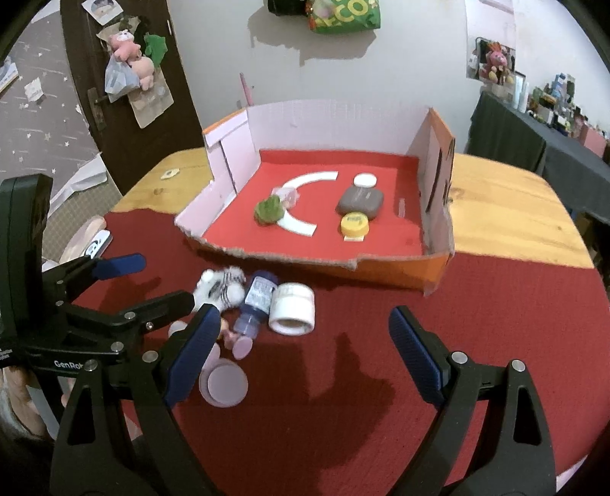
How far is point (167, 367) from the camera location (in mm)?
61

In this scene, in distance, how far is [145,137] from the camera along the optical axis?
1.101 metres

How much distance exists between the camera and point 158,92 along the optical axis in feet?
3.456

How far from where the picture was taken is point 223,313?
0.689 feet

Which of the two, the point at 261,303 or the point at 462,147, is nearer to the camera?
the point at 261,303

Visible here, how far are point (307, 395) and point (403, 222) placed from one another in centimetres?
20.3

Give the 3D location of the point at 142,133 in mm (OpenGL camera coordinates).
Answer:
(-979, 670, -1068)

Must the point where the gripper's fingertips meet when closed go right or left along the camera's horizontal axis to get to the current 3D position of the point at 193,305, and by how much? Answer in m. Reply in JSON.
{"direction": "left", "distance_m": 0.075}

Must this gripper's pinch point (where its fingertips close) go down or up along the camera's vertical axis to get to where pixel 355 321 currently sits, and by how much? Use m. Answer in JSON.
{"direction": "down", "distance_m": 0.029}

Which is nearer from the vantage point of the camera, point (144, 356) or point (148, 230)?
point (144, 356)

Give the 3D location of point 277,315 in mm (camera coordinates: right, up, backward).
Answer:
(-19, -53, -167)

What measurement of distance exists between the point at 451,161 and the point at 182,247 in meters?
0.322

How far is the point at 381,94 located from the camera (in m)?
1.024

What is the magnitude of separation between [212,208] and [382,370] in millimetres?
274

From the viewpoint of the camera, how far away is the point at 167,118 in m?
1.223

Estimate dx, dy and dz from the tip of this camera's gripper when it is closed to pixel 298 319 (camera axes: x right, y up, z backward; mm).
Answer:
(-5, -19, -37)

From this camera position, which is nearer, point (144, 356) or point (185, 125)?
point (144, 356)

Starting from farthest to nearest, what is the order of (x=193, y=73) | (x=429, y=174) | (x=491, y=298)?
(x=193, y=73) > (x=429, y=174) > (x=491, y=298)

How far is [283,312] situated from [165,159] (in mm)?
621

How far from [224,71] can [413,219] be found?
1542 mm

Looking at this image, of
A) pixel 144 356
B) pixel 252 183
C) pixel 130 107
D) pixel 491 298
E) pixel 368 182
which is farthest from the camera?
pixel 130 107

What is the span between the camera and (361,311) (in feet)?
0.632

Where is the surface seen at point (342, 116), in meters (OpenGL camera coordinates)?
(0.055, 0.180, -0.297)

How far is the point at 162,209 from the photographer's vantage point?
0.369m

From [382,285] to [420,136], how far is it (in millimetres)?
216

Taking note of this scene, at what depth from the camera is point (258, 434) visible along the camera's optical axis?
0.131m

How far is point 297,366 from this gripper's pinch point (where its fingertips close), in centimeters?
7.2
